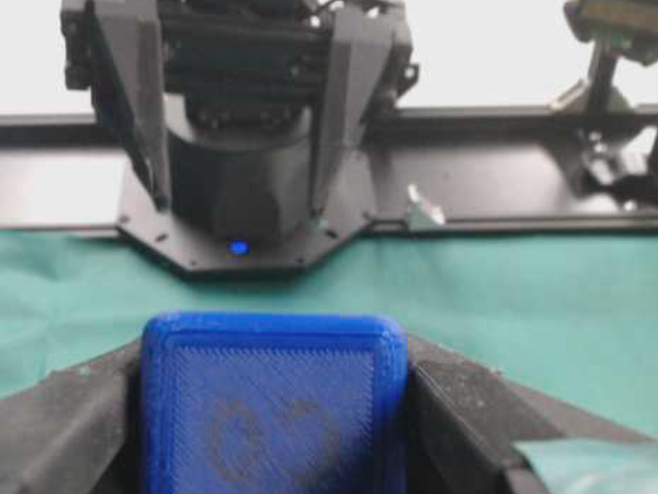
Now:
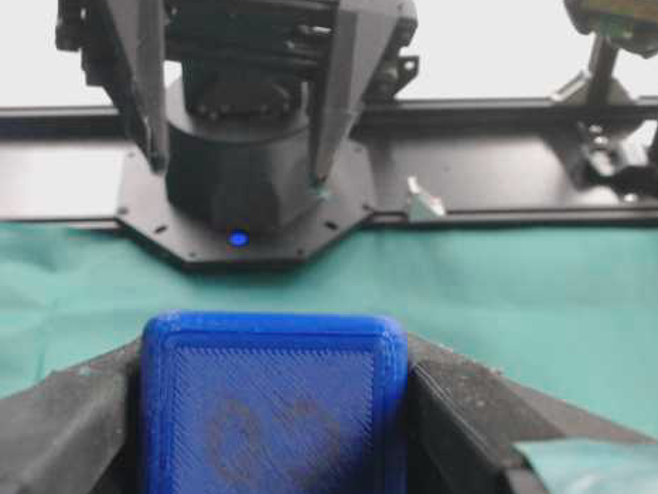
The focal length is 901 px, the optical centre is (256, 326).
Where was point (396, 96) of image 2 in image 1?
[397, 105]
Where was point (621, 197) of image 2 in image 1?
[621, 205]
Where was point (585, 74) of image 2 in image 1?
[584, 82]
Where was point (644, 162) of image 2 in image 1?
[643, 170]
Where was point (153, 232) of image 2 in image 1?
[154, 241]
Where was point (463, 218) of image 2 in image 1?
[463, 227]
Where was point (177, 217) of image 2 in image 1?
[178, 225]
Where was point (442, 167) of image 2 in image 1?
[442, 176]
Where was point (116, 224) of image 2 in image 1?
[117, 232]
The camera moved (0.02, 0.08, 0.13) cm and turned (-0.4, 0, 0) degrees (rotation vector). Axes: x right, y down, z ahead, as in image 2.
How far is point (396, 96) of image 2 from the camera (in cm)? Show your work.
Match in image 1: (397, 105)
Lens distortion: small
Without the rotation = (397, 105) rotated by (0.4, 0, 0) degrees = (397, 98)
Parallax in y = 98 − 96 = 2 px, too small to triangulate
Estimated depth ≈ 85.2 cm
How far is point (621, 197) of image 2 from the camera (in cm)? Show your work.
Match in image 1: (621, 205)
Lens distortion: small
Without the rotation = (621, 205) rotated by (0.4, 0, 0) degrees = (621, 199)
Parallax in y = 199 − 197 = 2 px, too small to triangulate
Estimated depth ≈ 74.7 cm
